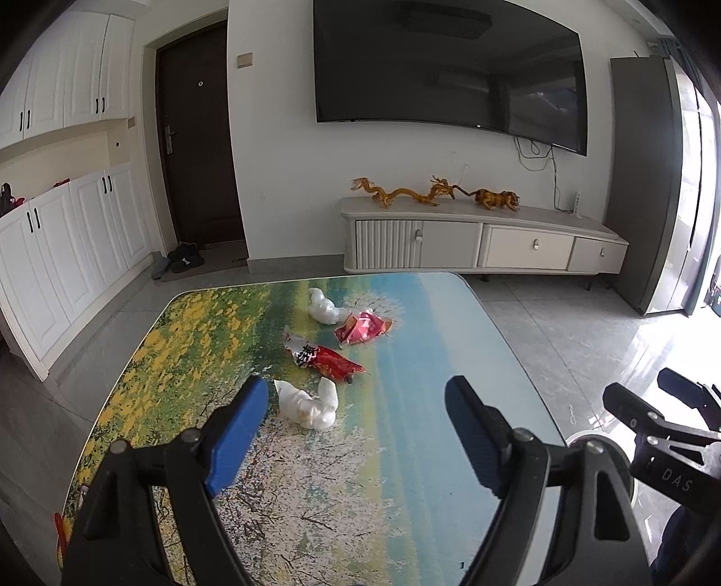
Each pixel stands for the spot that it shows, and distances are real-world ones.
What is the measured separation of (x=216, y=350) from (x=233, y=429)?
0.323 metres

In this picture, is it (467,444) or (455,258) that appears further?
(455,258)

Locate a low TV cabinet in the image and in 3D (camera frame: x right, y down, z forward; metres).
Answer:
(482, 244), at (0.591, -0.280, 1.185)

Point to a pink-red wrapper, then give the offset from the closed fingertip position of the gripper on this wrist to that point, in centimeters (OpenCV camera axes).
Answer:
(363,327), offset (0.8, -0.4, 22.1)

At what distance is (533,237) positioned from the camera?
45.39 inches

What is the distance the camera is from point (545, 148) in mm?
1127

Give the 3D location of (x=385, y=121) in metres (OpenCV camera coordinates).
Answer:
(0.135, -0.853, 1.089)

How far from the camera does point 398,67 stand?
918 mm

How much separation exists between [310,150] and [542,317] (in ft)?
4.608

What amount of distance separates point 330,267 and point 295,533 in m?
1.434

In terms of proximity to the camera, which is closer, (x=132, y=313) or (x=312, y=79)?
(x=312, y=79)

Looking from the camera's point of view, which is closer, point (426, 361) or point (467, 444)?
point (467, 444)

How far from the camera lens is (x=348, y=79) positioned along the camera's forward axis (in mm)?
953

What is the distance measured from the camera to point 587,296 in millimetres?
1266

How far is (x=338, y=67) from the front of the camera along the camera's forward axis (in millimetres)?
916

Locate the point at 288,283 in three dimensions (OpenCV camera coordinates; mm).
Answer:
(-127, -38, 503)

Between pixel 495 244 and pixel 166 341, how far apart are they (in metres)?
1.311

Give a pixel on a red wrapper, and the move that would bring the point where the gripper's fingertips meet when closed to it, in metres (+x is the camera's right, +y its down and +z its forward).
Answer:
[327,359], offset (-0.034, 0.029, 0.181)

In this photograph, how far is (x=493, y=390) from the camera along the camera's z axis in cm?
28.1

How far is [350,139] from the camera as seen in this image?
1.168 meters

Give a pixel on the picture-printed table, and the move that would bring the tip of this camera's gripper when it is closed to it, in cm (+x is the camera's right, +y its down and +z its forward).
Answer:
(428, 361), offset (8.9, 3.6, 19.8)
